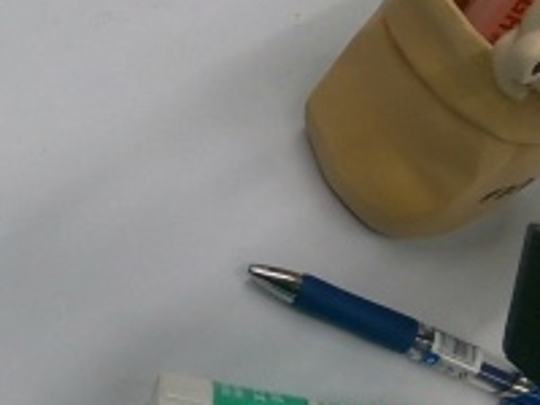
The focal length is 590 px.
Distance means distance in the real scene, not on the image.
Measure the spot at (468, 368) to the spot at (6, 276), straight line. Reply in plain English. ~0.142m
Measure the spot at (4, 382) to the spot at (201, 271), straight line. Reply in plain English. ~0.066m
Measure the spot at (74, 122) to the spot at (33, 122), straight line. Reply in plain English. ~0.013m
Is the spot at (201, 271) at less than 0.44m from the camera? yes
